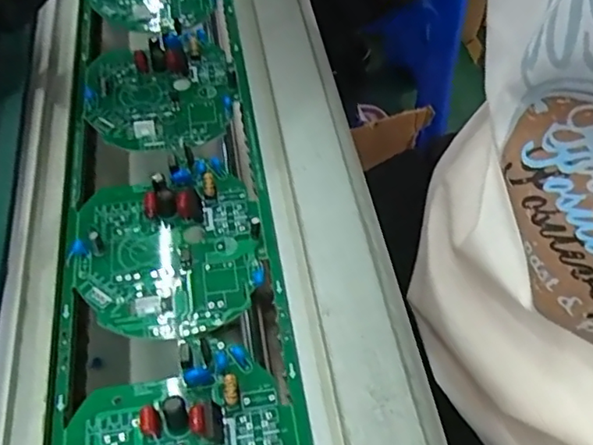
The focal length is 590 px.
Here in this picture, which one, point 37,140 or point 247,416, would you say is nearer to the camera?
point 247,416

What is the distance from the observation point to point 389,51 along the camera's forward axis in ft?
4.61

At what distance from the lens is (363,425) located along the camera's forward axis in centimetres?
21.4

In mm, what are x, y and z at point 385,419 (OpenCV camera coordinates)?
(33, 72, 215)

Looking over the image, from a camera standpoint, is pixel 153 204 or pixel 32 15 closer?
pixel 153 204

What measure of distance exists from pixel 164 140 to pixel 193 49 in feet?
0.23

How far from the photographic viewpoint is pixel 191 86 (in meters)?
0.33

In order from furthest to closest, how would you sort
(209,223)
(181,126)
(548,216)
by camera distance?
(181,126)
(209,223)
(548,216)

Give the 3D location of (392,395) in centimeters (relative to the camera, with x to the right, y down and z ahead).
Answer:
(3.6, 6.5, 22.1)

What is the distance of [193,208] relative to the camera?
0.27m

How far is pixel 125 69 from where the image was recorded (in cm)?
33.2

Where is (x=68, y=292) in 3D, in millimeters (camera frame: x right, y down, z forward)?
(-98, 30, 252)

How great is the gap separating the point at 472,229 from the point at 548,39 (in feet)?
0.33

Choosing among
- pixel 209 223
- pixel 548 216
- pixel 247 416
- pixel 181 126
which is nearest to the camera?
pixel 247 416

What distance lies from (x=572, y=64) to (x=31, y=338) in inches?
9.29

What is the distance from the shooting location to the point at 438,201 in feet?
1.17

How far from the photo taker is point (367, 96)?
144.3 cm

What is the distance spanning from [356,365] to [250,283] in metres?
0.06

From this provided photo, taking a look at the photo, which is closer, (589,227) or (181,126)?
(589,227)

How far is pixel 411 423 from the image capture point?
0.21m

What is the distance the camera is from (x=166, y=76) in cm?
33.3

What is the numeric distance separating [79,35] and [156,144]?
0.317 ft

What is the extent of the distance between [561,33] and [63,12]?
0.25 m
